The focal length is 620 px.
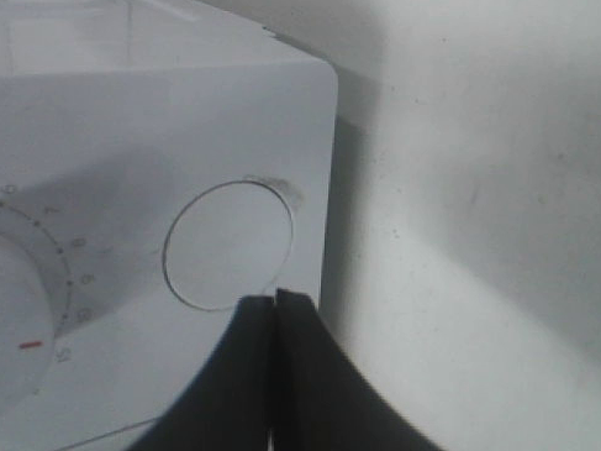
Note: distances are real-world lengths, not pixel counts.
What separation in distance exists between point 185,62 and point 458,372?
100 mm

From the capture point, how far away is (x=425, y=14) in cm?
14.8

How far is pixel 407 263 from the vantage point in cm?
17.0

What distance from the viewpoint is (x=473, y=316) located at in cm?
15.1

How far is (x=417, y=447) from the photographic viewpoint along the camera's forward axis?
0.236 ft

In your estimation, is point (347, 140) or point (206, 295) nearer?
point (206, 295)

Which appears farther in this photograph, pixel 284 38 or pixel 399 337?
pixel 284 38

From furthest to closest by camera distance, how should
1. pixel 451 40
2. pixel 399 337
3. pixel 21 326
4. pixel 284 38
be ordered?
pixel 284 38, pixel 399 337, pixel 451 40, pixel 21 326

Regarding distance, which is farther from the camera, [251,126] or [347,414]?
[251,126]

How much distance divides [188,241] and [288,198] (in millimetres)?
28

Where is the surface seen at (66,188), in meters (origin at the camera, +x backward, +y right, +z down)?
(-0.128, -0.049, -0.008)

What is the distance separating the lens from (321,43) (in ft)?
0.622

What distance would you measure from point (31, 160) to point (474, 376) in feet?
0.369

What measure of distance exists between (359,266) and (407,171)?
0.039 m

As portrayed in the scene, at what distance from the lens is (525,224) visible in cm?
13.3

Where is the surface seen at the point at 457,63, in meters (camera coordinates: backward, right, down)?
(-0.141, 0.036, -0.037)

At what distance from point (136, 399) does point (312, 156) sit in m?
0.077

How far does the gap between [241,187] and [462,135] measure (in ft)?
0.175

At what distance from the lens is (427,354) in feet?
0.553

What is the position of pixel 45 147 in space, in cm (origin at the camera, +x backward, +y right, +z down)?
(-12.2, -5.2, -1.6)

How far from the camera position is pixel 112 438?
0.162m

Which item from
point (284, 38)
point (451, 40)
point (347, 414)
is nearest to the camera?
point (347, 414)

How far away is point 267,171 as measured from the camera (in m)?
0.152
